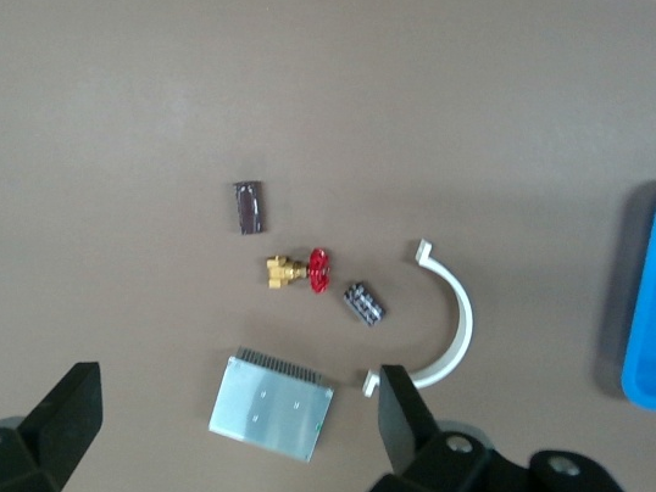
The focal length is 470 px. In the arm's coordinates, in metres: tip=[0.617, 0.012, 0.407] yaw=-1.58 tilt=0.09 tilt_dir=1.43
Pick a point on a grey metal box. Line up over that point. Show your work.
Grey metal box: at (272, 404)
Where the gripper would land: (290, 236)
Gap right in the picture ≈ -0.025 m
Gap up in the picture ≈ -0.199 m
Picture right, in the arm's axes = (cos(yaw), sin(yaw)) = (cos(-1.58), sin(-1.58)) = (-0.009, -1.000)
Picture up, in the arm's axes = (-sin(yaw), cos(yaw)) = (1.000, -0.009)
Move = gap right × picture right + gap up × picture up = -0.025 × (-0.009, -1.000) + (-0.199) × (1.000, -0.009) = (-0.199, 0.027) m
Goal = tip + move = (0.617, 0.012) + (-0.199, 0.027) = (0.418, 0.039) m
Length of the move = √((-0.199)² + 0.027²) = 0.201 m
Already lined up (within 0.02 m)? 0.201 ≥ 0.02, so no
